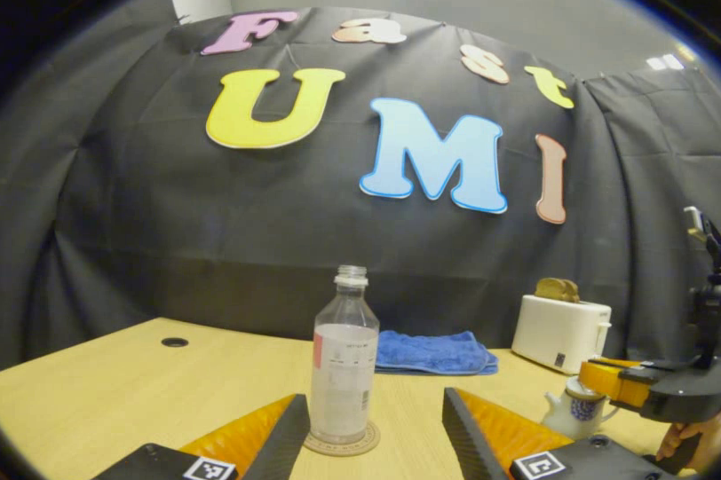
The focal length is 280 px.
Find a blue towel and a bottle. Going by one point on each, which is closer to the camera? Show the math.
Blue towel: at (451, 355), depth ≈ 54.6 cm
Bottle: at (344, 339), depth ≈ 25.1 cm
Compare the depths: 25.1 < 54.6
Closer: bottle
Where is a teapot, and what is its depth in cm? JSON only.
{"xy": [574, 417], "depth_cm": 21.7}
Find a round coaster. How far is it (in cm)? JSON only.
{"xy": [325, 448], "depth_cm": 24.5}
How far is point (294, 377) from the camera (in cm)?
43.8
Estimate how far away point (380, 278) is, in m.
0.641
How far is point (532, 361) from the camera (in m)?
0.586
